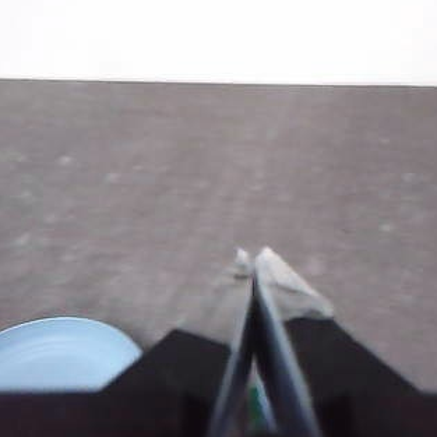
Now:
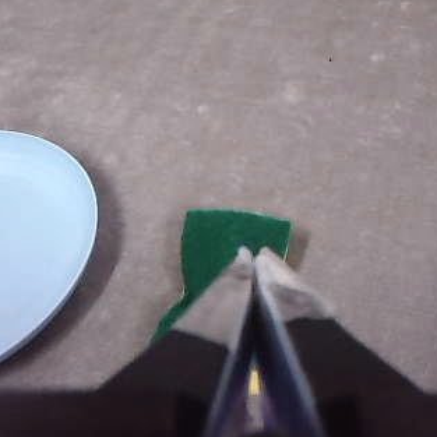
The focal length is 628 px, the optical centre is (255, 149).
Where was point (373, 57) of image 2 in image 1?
[383, 228]
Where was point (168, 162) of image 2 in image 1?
hidden
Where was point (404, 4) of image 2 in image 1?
[407, 176]
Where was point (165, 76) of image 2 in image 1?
[204, 254]
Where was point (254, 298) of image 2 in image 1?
on the gripper
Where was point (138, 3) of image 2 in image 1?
[179, 186]
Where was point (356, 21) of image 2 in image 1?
[367, 194]
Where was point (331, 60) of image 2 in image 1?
[347, 232]
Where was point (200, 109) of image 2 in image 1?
hidden
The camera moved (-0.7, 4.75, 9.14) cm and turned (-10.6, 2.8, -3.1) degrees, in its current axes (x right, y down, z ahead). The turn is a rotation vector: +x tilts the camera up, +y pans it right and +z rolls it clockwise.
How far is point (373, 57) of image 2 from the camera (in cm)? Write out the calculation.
In image 1: (383, 228)
Lens distortion: small
Without the rotation = (383, 228) rotated by (10.6, -2.8, 3.1) degrees = (349, 117)
Parallax in y = 117 − 57 = 60 px
Pixels from centre = 117 − 149 = -32 px
Depth = (focal length × move down − pixels from centre × move ahead) / parallax = (628 × 4.75 − (-32) × 9.14) / 60 = (2983 − (-292.48)) / 60 = 3275.48 / 60 = 54.6 cm
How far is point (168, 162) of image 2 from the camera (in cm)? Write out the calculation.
In image 1: hidden, so can't triangulate
Depth ≈ 46.8 cm
